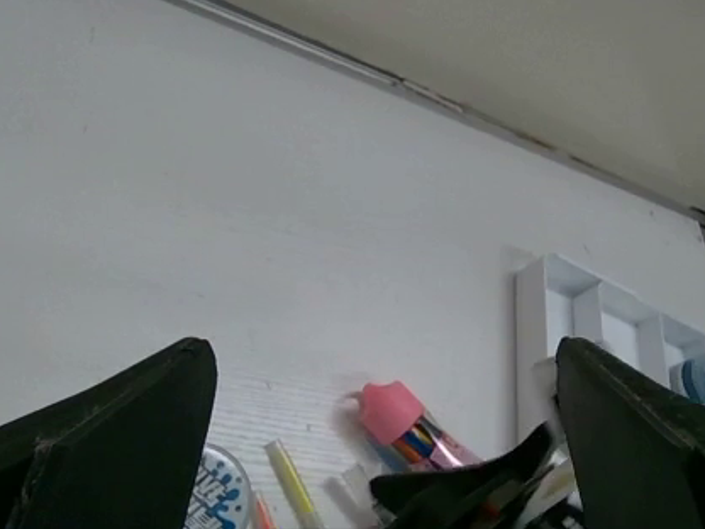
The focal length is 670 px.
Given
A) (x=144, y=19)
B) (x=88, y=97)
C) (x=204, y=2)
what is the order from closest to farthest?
(x=88, y=97) → (x=144, y=19) → (x=204, y=2)

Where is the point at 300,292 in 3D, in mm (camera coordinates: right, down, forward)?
(-40, 22, 524)

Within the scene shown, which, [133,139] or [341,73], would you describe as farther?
[341,73]

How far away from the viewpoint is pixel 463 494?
0.812 feet

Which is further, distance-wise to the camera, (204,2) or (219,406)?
(204,2)

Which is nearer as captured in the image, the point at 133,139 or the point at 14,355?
the point at 14,355

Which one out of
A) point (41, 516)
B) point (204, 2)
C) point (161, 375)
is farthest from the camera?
point (204, 2)

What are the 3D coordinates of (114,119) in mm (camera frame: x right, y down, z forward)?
(-177, -108, 513)

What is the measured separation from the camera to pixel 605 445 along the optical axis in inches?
4.27

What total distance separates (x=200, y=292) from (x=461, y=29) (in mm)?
383

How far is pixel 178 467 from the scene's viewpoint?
127 mm

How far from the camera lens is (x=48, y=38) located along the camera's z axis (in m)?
0.517

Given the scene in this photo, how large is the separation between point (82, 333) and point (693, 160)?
0.773 metres

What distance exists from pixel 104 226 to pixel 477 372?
323 millimetres

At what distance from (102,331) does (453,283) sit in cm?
30.8

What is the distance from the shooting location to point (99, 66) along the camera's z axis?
0.527m

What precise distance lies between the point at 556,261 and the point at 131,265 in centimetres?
39.5

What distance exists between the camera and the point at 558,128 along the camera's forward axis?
79.2cm

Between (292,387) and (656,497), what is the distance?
411 millimetres

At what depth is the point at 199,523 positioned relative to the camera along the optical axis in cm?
34.6

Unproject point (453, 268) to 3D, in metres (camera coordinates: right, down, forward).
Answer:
(0.095, 0.004, 0.620)

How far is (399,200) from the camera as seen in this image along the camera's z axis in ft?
2.047

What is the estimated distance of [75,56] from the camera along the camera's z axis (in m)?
0.521
